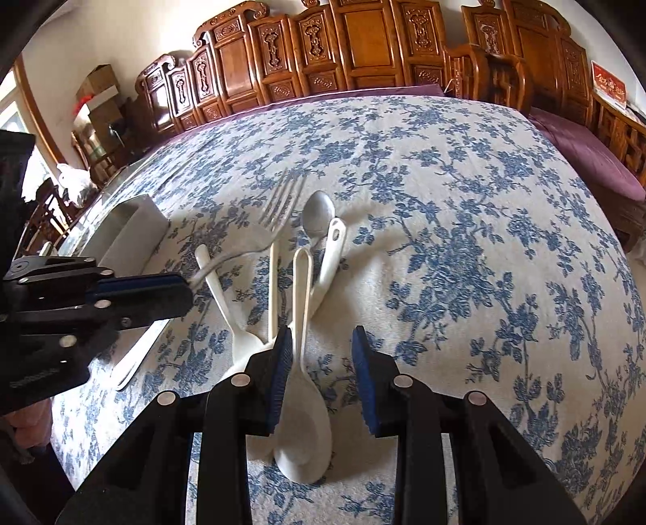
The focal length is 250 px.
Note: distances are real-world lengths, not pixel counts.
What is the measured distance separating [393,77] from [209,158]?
916 mm

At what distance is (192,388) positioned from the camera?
143mm

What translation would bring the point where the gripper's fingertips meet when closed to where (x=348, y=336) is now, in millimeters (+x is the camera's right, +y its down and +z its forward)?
(15, 2, 16)

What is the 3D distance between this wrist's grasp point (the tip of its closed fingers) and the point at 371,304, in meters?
0.042

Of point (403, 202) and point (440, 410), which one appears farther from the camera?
point (403, 202)

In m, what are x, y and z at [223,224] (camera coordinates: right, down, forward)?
(-0.104, -0.051, 0.246)

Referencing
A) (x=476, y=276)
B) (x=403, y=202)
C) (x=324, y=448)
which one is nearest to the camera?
(x=324, y=448)

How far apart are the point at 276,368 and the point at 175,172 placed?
19.21 inches

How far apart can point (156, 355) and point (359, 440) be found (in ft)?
0.556

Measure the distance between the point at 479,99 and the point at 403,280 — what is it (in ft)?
1.919

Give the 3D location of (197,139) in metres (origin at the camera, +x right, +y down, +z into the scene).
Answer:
(-0.334, -0.355, 0.538)

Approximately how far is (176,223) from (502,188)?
0.380 m

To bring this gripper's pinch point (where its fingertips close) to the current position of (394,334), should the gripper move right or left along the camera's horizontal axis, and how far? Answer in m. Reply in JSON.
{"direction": "right", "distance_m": 0.042}

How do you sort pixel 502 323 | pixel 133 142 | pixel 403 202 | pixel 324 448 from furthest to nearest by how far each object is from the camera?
pixel 133 142, pixel 403 202, pixel 502 323, pixel 324 448

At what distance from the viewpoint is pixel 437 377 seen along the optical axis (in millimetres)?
117

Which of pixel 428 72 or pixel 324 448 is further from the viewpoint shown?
pixel 428 72

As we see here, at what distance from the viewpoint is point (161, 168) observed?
0.484 metres

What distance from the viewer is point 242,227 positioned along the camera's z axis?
0.765 feet

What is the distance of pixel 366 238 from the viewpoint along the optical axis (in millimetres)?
188

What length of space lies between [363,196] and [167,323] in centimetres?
21.0

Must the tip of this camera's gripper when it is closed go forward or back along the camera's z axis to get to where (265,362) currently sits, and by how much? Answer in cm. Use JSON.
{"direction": "back", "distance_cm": 4.0}

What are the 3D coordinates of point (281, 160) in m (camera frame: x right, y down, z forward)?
(-0.054, -0.149, 0.304)

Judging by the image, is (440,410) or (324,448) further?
(324,448)

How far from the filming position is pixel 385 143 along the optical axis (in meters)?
0.278

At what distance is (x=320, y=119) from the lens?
1.247ft

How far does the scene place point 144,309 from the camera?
0.303ft

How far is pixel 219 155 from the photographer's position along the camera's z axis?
1.280ft
